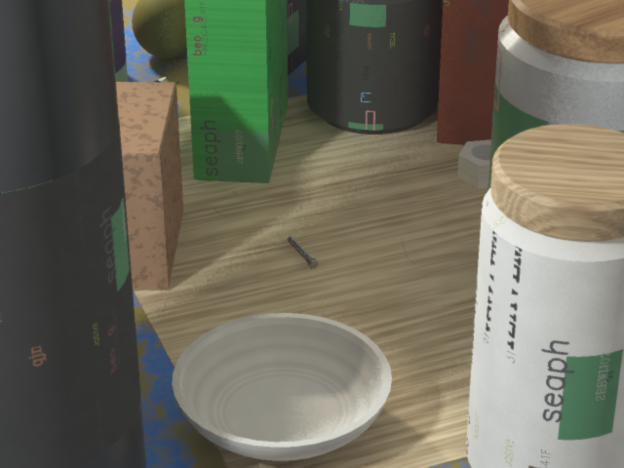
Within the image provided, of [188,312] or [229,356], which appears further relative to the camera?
[188,312]

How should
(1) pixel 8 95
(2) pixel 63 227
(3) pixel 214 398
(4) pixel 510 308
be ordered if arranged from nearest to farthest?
(1) pixel 8 95, (2) pixel 63 227, (4) pixel 510 308, (3) pixel 214 398

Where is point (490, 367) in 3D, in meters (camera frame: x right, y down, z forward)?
(0.064, 0.048, 0.547)

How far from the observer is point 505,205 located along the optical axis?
1.689 feet

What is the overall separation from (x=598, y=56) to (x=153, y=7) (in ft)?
1.154

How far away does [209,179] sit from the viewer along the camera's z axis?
0.780m

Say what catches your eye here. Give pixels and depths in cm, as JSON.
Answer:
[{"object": "bolt", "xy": [303, 253], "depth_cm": 71.6}]

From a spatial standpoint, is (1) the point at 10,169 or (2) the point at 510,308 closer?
(1) the point at 10,169

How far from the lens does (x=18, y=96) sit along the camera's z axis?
1.486ft

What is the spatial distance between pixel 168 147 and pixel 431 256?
13.5cm

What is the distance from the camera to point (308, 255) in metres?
0.714

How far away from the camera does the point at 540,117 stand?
62.0 cm

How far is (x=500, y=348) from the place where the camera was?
53.9cm

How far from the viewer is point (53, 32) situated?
1.480 feet

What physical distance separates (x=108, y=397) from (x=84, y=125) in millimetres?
107

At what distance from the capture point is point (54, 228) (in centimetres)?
48.2

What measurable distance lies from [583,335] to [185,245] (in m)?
0.260

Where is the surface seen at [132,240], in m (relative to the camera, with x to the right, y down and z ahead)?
(-0.081, 0.003, 0.681)
